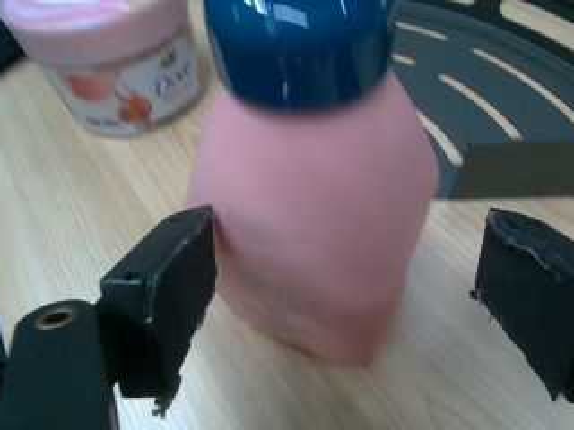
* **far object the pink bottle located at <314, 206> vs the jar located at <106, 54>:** The jar
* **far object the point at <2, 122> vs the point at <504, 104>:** The point at <2, 122>
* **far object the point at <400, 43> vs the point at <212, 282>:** The point at <400, 43>
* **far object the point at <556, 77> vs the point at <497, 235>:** The point at <556, 77>
